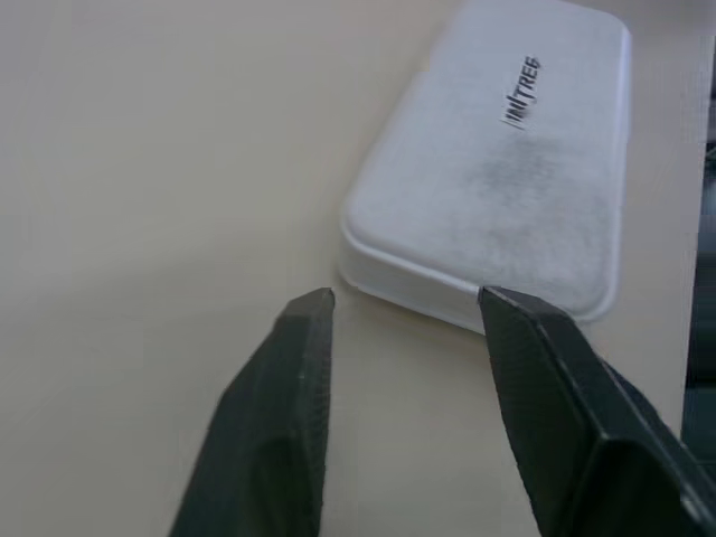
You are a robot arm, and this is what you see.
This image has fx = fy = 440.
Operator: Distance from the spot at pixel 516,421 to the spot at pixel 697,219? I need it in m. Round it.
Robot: 0.16
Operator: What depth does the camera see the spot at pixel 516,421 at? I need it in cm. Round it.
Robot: 8
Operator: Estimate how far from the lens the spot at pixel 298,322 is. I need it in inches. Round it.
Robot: 3
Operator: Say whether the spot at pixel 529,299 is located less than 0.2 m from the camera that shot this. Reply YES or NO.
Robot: YES
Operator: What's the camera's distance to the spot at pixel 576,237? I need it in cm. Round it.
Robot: 13
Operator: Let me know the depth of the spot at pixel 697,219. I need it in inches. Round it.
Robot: 7
